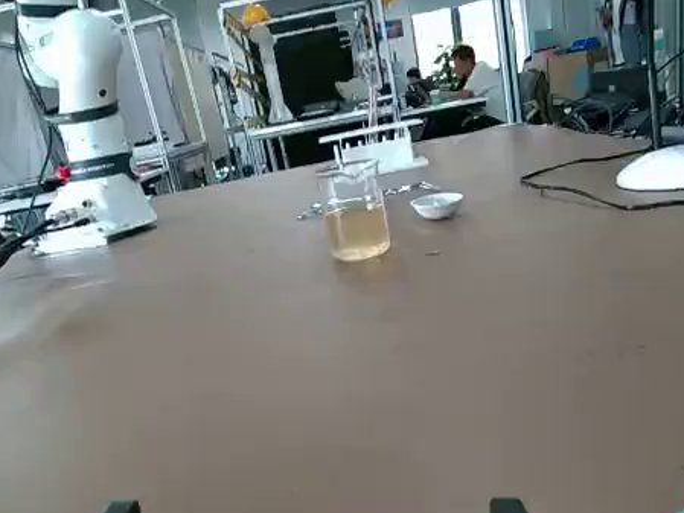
Quick one: pixel [128, 223] nearer the lens than pixel [579, 277]?

Nope

Distance of pixel [600, 477] relative to pixel [128, 223]? Roughly is fine.

1034 mm

How much farther off is pixel [157, 277] than pixel [367, 203]? Roughly is fine.

118 mm

